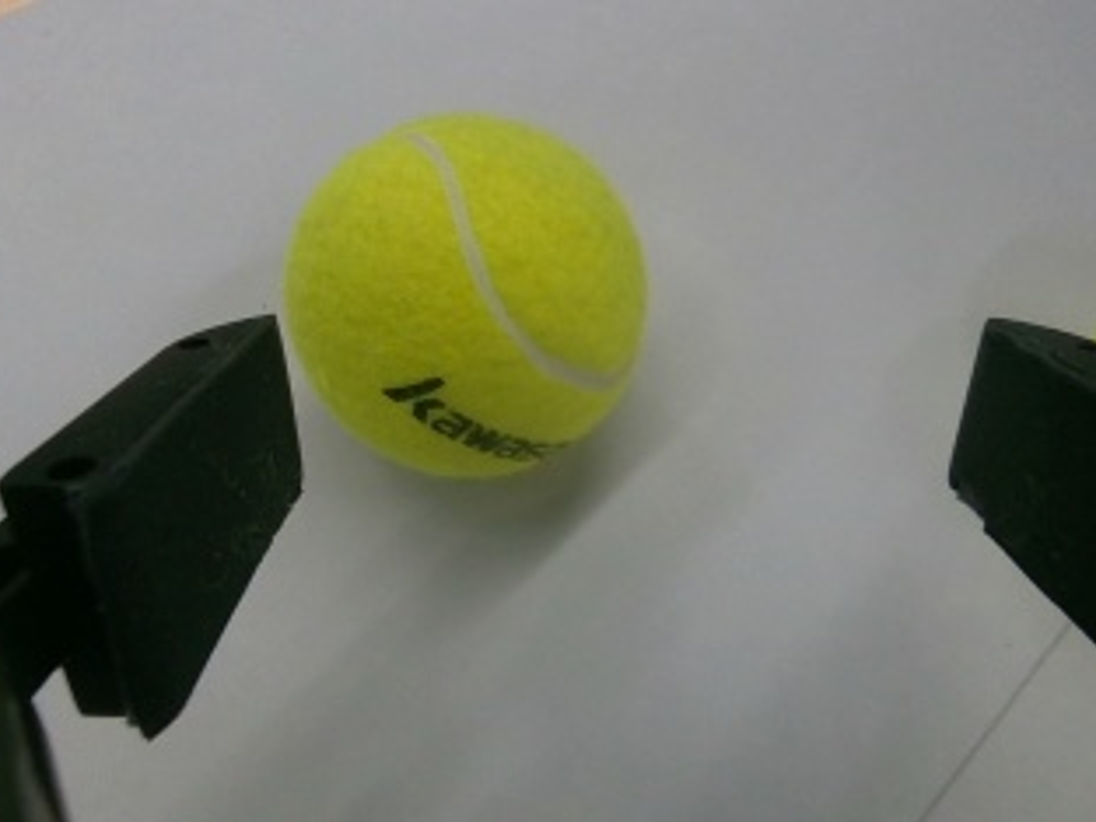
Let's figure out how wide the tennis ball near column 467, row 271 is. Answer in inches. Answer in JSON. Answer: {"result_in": 2.4}
